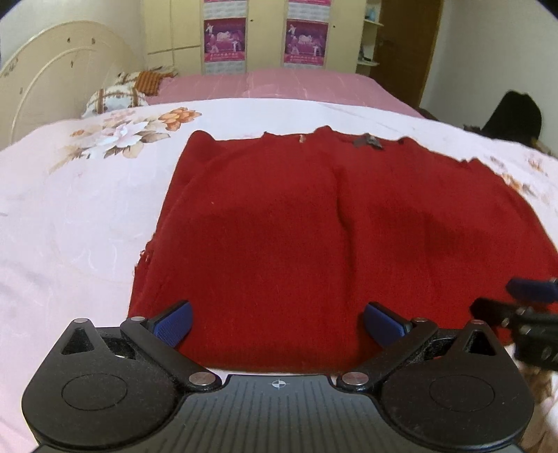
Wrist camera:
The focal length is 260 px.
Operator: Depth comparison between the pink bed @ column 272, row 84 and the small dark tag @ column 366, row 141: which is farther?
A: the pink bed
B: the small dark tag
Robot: A
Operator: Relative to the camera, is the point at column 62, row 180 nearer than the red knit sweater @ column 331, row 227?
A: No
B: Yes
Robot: A
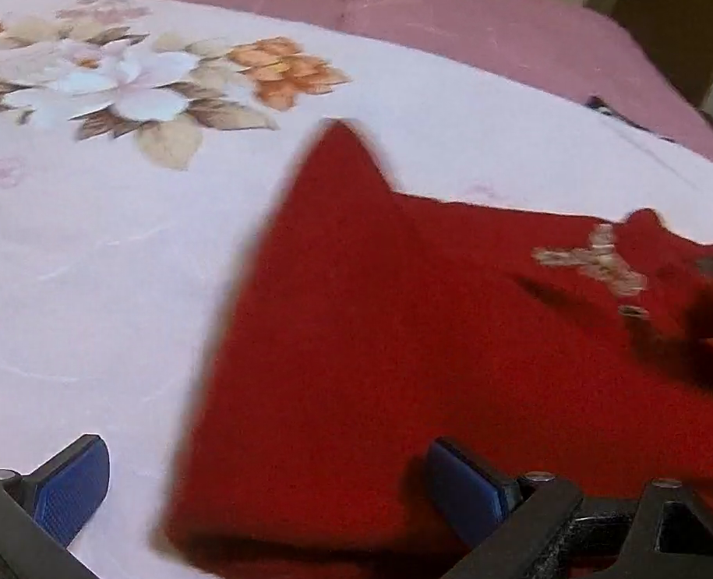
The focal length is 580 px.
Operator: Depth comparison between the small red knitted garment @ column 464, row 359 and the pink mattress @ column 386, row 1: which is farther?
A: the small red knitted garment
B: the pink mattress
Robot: B
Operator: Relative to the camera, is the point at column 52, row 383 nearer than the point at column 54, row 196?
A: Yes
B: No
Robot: A
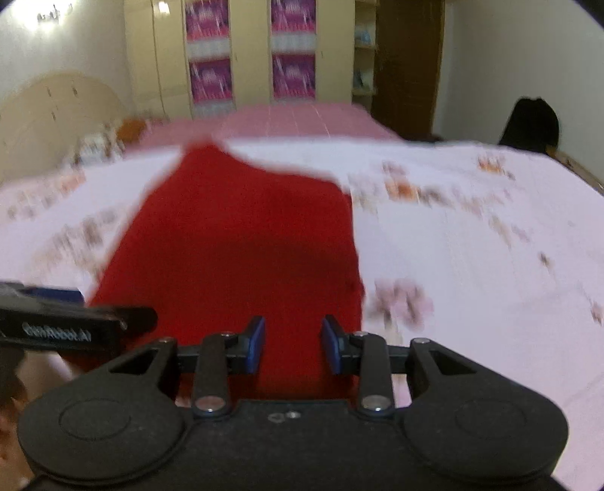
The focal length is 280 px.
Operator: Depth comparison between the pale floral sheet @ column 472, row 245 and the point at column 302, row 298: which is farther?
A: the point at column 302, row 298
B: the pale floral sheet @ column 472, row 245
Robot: B
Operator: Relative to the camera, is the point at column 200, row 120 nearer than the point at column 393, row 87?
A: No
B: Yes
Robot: B
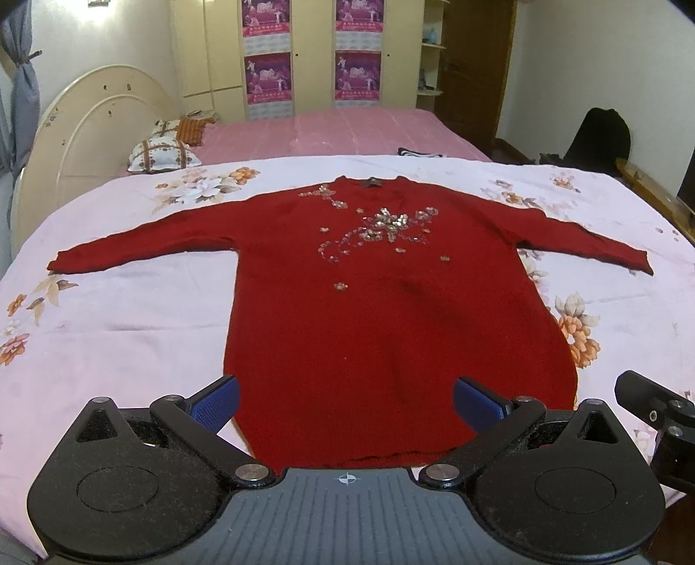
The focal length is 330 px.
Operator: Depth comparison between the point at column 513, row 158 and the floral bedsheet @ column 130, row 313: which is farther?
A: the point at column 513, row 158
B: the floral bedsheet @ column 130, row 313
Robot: A
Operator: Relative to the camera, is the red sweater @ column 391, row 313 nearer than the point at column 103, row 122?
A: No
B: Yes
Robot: B
